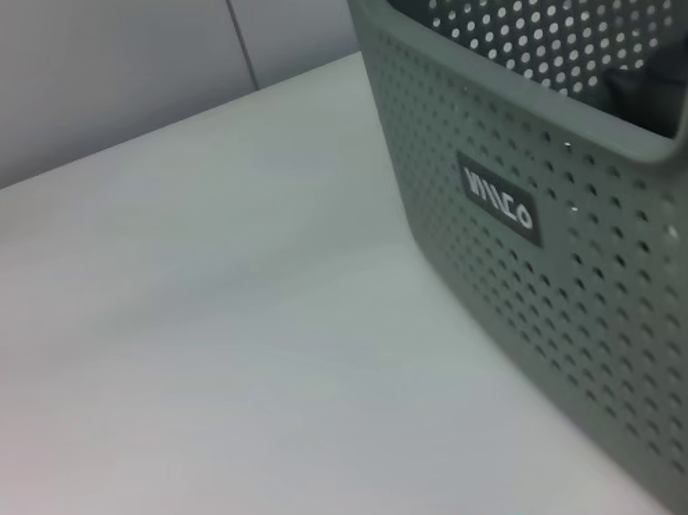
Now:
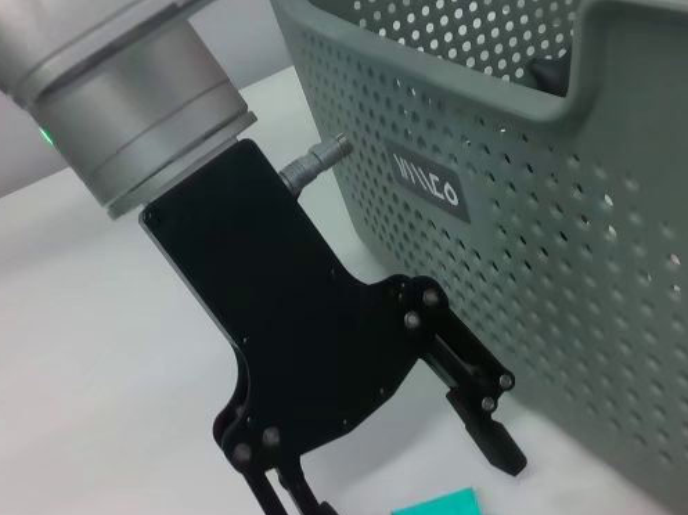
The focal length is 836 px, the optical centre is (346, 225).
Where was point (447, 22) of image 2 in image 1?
[523, 26]
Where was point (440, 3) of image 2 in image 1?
[518, 5]
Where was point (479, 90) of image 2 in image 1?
[572, 120]
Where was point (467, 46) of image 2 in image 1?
[541, 51]
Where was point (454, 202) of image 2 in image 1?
[528, 225]
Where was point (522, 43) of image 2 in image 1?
[598, 51]
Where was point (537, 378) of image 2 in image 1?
[598, 411]
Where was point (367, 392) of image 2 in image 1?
moved
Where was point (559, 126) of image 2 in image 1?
[659, 168]
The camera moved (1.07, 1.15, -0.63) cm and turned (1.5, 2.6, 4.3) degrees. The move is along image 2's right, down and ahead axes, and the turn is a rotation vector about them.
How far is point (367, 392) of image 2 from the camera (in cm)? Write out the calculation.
Match in image 1: it moved, so can't triangulate
Estimated depth ≈ 26.0 cm
